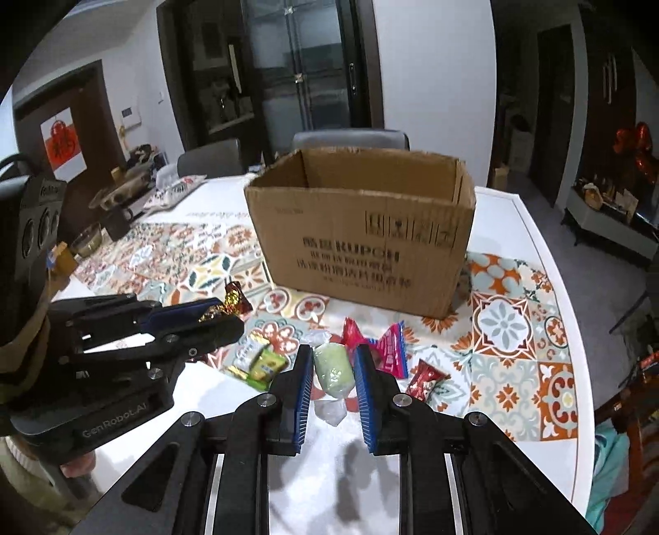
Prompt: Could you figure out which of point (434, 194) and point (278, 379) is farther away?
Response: point (434, 194)

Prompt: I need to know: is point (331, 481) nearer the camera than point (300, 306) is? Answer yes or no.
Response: Yes.

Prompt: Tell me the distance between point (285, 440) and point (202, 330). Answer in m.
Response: 0.080

